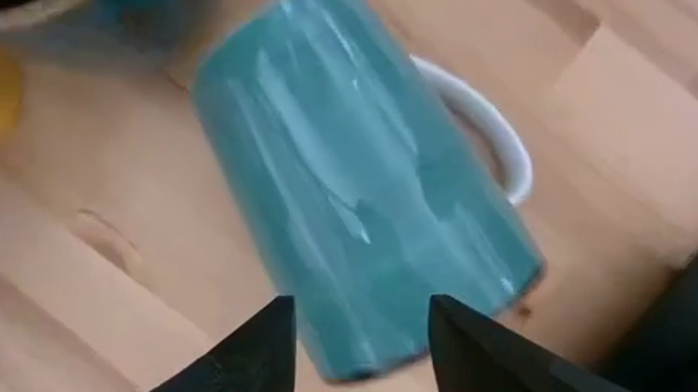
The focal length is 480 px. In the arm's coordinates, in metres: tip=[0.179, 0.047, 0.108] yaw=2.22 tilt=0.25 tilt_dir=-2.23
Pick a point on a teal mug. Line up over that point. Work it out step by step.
Teal mug: at (362, 184)
Going straight down, the gripper lands at: (365, 279)
Error right in the image ≈ -0.002 m
Error up in the image ≈ 0.028 m
Image right, in the arm's axes = (cos(yaw), sin(yaw)) = (cos(2.22), sin(2.22)) = (-0.605, 0.797)
Image up, in the arm's axes = (-sin(yaw), cos(yaw)) = (-0.797, -0.605)
Move = error right × image right + error up × image up = -0.002 × (-0.605, 0.797) + 0.028 × (-0.797, -0.605) = (-0.021, -0.019) m
Target = tip + move = (0.179, 0.047) + (-0.021, -0.019) = (0.158, 0.028) m
Length of the move = √((-0.021)² + (-0.019)²) = 0.028 m
Lined up before moving (within 0.02 m)? 0.028 ≥ 0.02, so no
